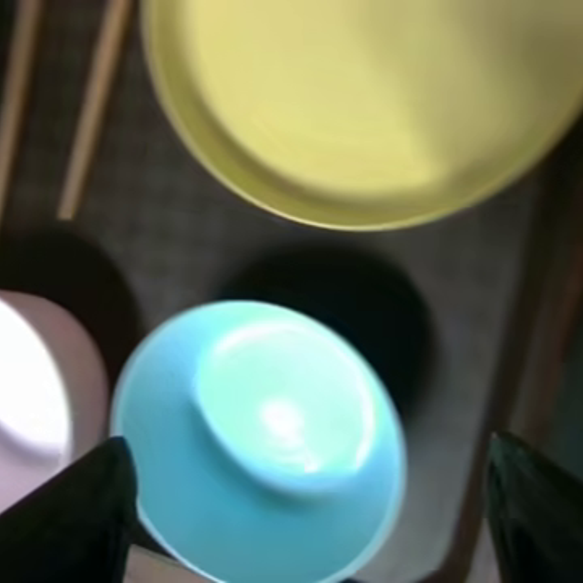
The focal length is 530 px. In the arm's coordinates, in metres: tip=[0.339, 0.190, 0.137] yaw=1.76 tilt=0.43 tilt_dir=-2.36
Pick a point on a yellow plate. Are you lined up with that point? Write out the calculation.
Yellow plate: at (363, 110)
Going straight down, the gripper lands at: (369, 366)
Offset right in the picture ≈ -0.009 m
Offset up in the picture ≈ 0.102 m
Picture right, in the arm's axes = (cos(yaw), sin(yaw)) = (cos(1.76), sin(1.76)) = (-0.188, 0.982)
Picture up, in the arm's axes = (-sin(yaw), cos(yaw)) = (-0.982, -0.188)
Move = offset right · picture right + offset up · picture up = -0.009 · (-0.188, 0.982) + 0.102 · (-0.982, -0.188) = (-0.098, -0.028) m
Target = tip + move = (0.339, 0.190) + (-0.098, -0.028) = (0.241, 0.162) m
Distance to move = √((-0.098)² + (-0.028)²) = 0.102 m
Lined up (within 0.02 m)? 0.102 ≥ 0.02, so no
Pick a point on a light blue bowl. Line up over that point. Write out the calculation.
Light blue bowl: at (256, 420)
Going straight down, the gripper lands at: (369, 366)
Offset right in the picture ≈ -0.059 m
Offset up in the picture ≈ -0.040 m
Picture right, in the arm's axes = (cos(yaw), sin(yaw)) = (cos(1.76), sin(1.76)) = (-0.188, 0.982)
Picture up, in the arm's axes = (-sin(yaw), cos(yaw)) = (-0.982, -0.188)
Move = offset right · picture right + offset up · picture up = -0.059 · (-0.188, 0.982) + (-0.040) · (-0.982, -0.188) = (0.050, -0.050) m
Target = tip + move = (0.339, 0.190) + (0.050, -0.050) = (0.389, 0.140) m
Distance to move = √(0.050² + (-0.050)²) = 0.071 m
Already lined up (within 0.02 m)? 0.071 ≥ 0.02, so no
